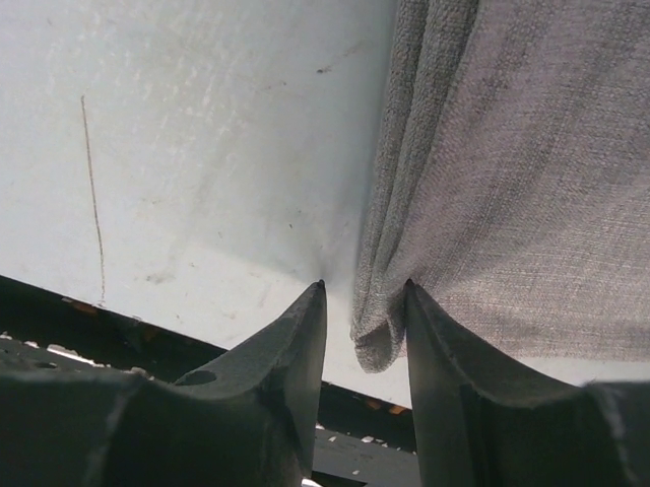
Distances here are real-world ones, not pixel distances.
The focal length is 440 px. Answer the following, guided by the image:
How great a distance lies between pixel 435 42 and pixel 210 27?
0.177 ft

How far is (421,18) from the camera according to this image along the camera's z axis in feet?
0.337

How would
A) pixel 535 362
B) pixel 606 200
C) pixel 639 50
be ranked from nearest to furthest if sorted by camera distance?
pixel 639 50, pixel 606 200, pixel 535 362

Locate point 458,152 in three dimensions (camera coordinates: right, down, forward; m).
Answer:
(0.038, -0.026, 0.121)

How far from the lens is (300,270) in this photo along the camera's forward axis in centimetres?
15.3

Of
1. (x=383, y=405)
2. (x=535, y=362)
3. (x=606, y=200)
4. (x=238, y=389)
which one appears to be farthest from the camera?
(x=383, y=405)

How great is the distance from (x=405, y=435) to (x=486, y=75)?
0.601ft

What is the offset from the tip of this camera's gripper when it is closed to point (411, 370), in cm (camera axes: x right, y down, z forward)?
(1.2, 2.2, -1.8)

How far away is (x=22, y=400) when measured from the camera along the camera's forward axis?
1.37 inches

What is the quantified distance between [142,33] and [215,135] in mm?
29

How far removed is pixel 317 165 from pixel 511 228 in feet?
0.219

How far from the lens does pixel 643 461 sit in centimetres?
2.8

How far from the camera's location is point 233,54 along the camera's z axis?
11.0 cm

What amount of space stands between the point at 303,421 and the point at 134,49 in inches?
3.79

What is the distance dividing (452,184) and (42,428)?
0.115 m

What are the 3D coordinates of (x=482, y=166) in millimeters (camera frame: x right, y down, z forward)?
(47, -23, 125)

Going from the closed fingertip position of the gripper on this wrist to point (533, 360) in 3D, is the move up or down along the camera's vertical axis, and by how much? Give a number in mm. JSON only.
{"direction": "down", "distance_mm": 34}

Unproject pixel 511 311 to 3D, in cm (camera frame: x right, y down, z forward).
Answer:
(7.3, 2.7, 16.4)

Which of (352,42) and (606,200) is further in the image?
(606,200)

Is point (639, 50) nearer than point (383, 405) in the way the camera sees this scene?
Yes

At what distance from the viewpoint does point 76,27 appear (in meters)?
0.108

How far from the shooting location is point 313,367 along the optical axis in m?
0.114

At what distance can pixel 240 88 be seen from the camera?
4.55 inches

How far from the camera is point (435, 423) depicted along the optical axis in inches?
3.37

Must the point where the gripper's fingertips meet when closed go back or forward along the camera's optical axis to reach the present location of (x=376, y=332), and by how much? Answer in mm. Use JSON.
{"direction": "forward", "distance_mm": 19}

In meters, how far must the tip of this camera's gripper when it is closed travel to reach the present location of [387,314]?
0.017

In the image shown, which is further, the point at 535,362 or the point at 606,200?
the point at 535,362
